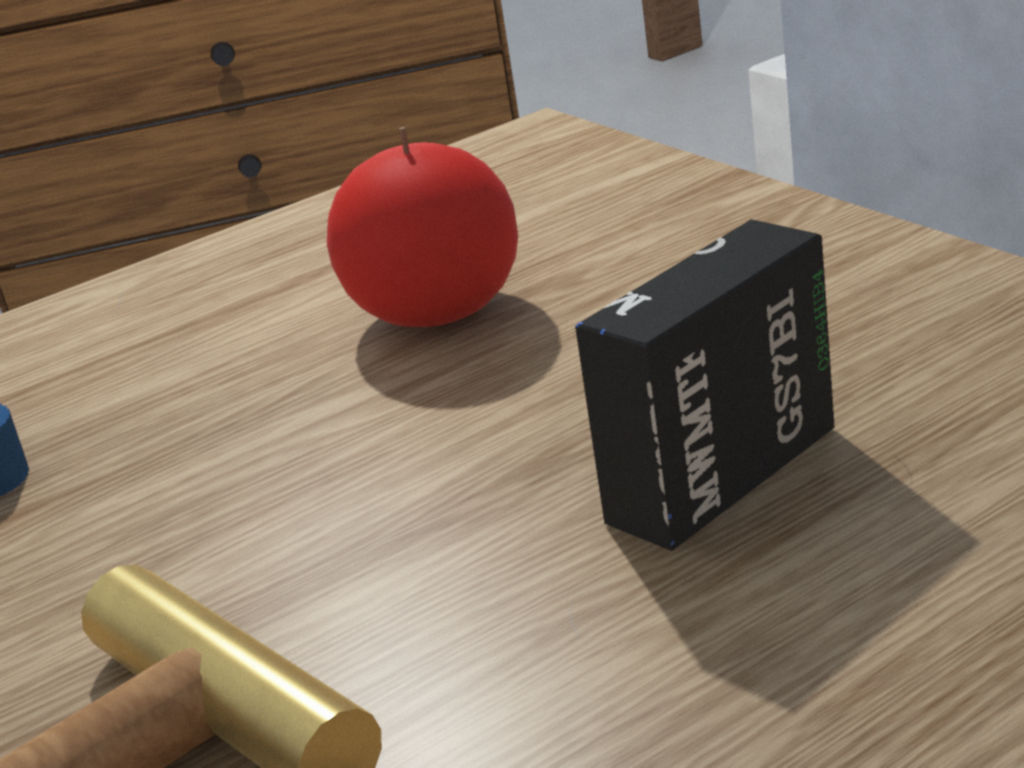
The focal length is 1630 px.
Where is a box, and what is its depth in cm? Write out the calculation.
Location: (707, 380)
Edge pixels: (694, 253), (731, 505)
Size in the image = √((731 - 694)² + (505 - 253)²) = 255 px
Physical size ≈ 8.0 cm
Distance = focal length × physical size / size in the image = 1630 × 8.0 / 255 = 51.1 cm
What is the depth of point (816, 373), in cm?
52.7
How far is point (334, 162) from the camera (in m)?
1.961
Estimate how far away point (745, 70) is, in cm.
302.7
